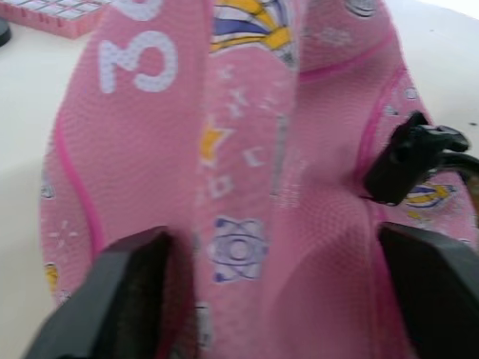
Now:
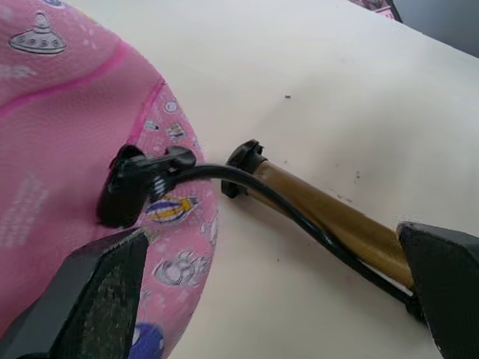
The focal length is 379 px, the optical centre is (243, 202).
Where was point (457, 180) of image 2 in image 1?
out of view
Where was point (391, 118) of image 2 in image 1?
out of view
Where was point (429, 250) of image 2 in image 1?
on the gripper
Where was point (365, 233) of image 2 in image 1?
out of view
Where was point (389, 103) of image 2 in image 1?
out of view
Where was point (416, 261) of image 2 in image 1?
on the gripper
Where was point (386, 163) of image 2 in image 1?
out of view
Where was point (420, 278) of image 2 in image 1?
on the gripper
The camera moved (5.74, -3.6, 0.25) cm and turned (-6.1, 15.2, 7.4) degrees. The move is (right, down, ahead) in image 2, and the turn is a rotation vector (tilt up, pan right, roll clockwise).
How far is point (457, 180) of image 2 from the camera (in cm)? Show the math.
Same point in image 1: out of view, so can't triangulate
Depth by eye: about 36.1 cm
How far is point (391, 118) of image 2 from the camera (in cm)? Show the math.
Same point in image 1: out of view, so can't triangulate
Depth by eye: about 40.5 cm
